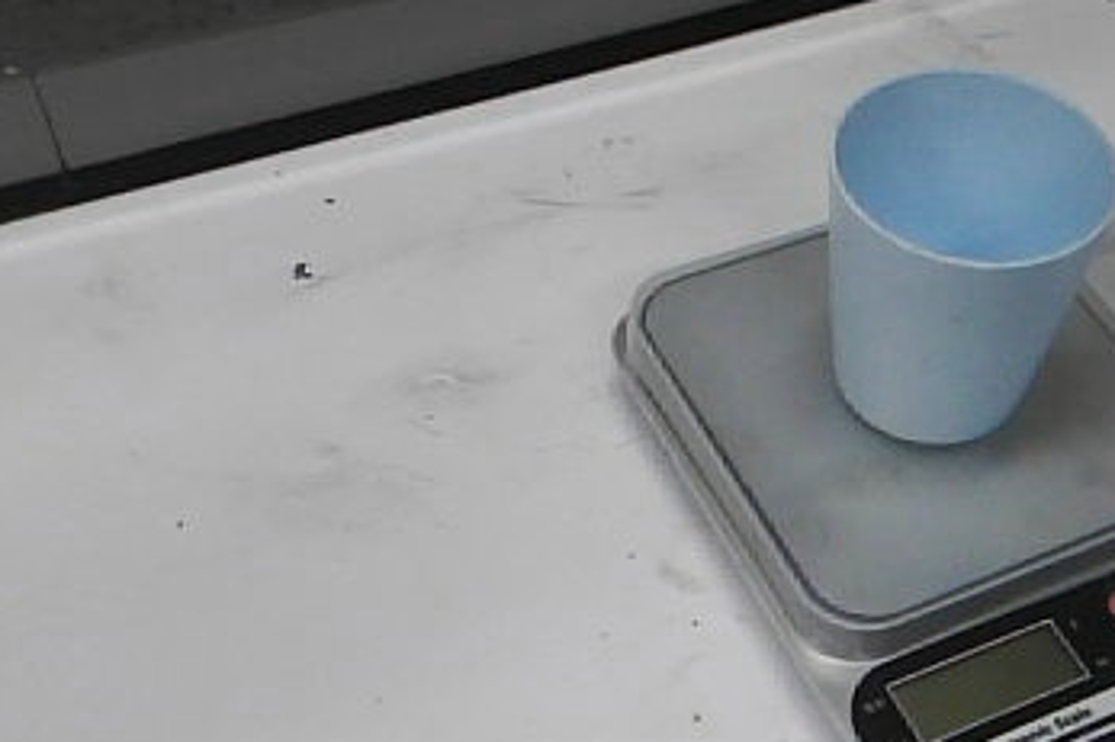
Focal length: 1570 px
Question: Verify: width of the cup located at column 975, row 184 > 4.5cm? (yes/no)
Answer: yes

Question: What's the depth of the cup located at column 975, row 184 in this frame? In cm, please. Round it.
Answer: Depth: 44cm.

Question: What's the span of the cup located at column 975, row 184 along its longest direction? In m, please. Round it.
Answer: Maybe 0.10m.

